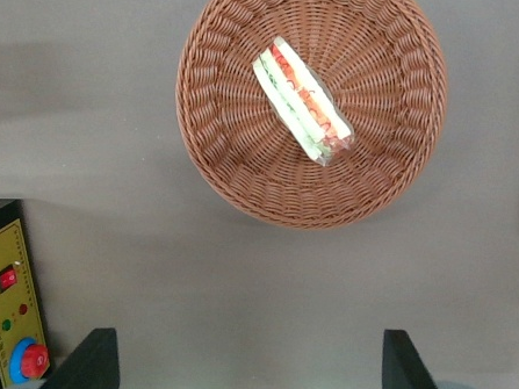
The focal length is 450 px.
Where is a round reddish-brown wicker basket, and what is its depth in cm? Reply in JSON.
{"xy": [352, 23], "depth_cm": 49.9}
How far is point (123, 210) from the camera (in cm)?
59.1
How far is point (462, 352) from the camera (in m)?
0.642
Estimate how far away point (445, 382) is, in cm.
65.4
